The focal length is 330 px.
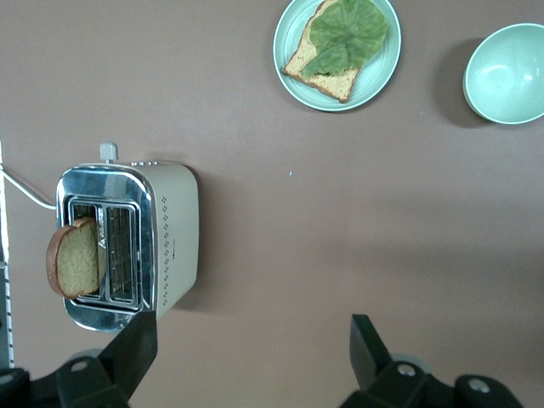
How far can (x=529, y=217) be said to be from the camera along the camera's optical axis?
529mm

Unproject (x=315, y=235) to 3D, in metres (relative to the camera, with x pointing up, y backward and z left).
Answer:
(-0.049, -0.590, -0.074)

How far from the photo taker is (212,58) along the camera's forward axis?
569mm

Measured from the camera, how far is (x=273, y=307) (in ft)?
2.051

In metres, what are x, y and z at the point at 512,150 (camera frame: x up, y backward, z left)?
(0.092, -0.518, -0.378)

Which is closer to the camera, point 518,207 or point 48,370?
point 518,207

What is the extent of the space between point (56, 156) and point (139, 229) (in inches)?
13.62

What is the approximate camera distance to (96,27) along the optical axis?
0.593m

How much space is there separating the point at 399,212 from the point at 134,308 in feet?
1.462

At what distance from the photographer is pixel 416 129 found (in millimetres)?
536

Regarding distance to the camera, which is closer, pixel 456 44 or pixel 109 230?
pixel 109 230

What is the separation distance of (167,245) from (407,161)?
0.405 meters

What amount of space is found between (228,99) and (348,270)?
0.371 meters

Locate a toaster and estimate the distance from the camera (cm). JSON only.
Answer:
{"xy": [161, 237], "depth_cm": 46.3}

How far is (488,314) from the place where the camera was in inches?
22.18

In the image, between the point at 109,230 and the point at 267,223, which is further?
the point at 267,223

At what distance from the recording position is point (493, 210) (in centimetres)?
53.6

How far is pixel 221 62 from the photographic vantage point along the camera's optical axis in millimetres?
568
